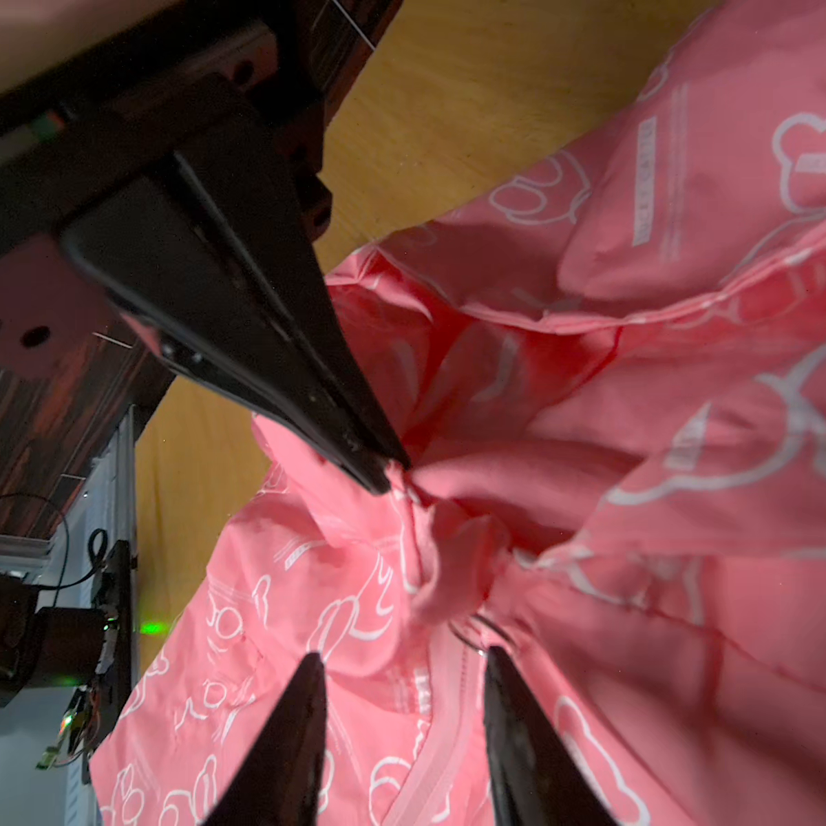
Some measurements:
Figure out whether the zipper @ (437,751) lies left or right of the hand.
right
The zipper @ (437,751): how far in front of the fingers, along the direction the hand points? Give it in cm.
3.7
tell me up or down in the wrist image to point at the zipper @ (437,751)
down
